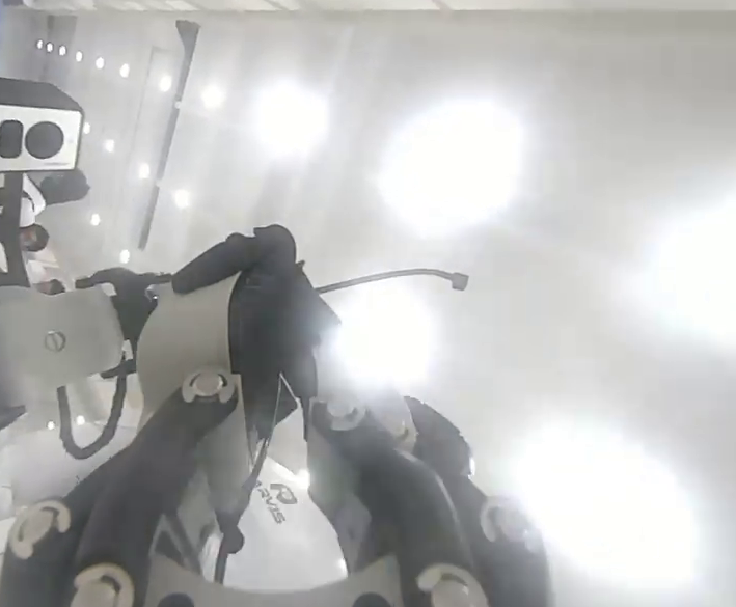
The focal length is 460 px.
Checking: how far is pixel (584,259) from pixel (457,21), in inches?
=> 101.0 in
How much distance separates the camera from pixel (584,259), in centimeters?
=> 423.8 cm
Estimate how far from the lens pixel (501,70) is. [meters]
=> 4.438 m
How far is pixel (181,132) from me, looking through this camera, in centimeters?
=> 604.8 cm
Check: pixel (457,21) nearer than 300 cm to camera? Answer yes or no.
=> No
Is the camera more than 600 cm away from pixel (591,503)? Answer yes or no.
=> No
